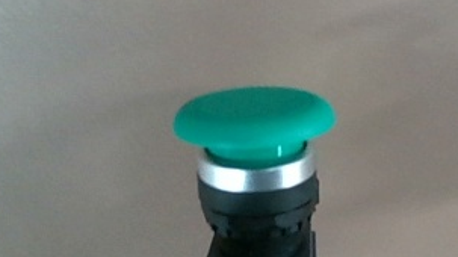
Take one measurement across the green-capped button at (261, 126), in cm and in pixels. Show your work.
Physical size ≈ 4.0 cm
Endpoints: (173, 126), (333, 126)
Size in pixels = 333 - 173 = 160 px
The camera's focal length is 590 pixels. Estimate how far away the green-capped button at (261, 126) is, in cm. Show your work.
Depth = focal length · physical size / size in pixels = 590 · 4.0 / 160 = 14.8 cm
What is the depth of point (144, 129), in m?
0.22
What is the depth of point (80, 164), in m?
0.23
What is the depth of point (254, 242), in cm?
14.3
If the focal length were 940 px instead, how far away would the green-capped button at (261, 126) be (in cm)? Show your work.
Depth = focal length · physical size / size in pixels = 940 · 4.0 / 160 = 23.5 cm
